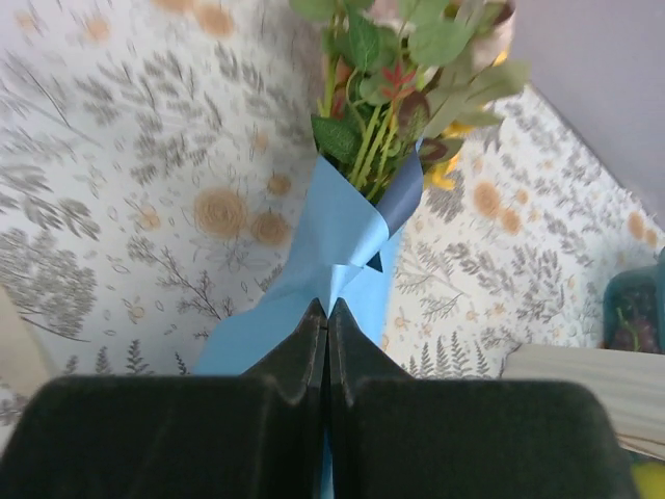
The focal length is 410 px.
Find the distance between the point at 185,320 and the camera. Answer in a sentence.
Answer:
The distance between the lens and the point at 185,320 is 295 millimetres.
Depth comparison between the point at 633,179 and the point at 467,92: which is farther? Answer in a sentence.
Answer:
Between the point at 633,179 and the point at 467,92, the object deeper in the scene is the point at 633,179.
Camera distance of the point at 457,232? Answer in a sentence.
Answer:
The camera sees the point at 457,232 at a depth of 422 millimetres.
